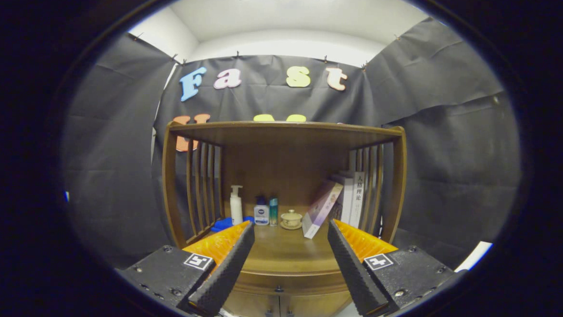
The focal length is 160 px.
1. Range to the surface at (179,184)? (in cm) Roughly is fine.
92
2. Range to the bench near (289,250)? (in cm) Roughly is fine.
38
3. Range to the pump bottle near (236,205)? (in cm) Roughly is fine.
55
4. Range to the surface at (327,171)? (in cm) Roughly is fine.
61
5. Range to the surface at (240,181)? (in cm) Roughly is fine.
63
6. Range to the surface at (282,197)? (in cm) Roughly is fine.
62
